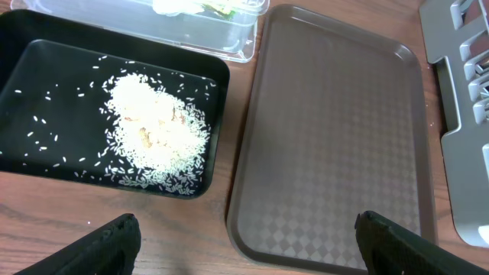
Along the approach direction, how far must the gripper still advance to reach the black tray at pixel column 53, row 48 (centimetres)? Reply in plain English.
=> For the fingertips to be even with the black tray at pixel column 53, row 48, the arm must advance 26.7 centimeters.
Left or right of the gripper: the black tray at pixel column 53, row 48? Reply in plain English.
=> Horizontally, the black tray at pixel column 53, row 48 is offset from the gripper to the left.
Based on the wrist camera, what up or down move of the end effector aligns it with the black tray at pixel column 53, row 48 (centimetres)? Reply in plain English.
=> Viewed through the wrist-mounted camera, the black tray at pixel column 53, row 48 is displaced vertically from the gripper's boresight by 3.6 centimeters up.
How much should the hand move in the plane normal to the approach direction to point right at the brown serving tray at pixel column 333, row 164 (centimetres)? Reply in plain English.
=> To line the gripper up with the brown serving tray at pixel column 333, row 164 in its own frame, it should move 12.7 centimeters right and 12.1 centimeters down.
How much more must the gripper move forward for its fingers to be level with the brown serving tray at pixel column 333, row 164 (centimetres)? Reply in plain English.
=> To be level with the brown serving tray at pixel column 333, row 164, the gripper must still advance 23.7 centimeters.
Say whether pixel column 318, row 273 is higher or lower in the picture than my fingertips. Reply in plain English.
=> In the picture, pixel column 318, row 273 appears lower than the fingertips.
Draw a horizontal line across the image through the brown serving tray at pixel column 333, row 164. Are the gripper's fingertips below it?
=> Yes.
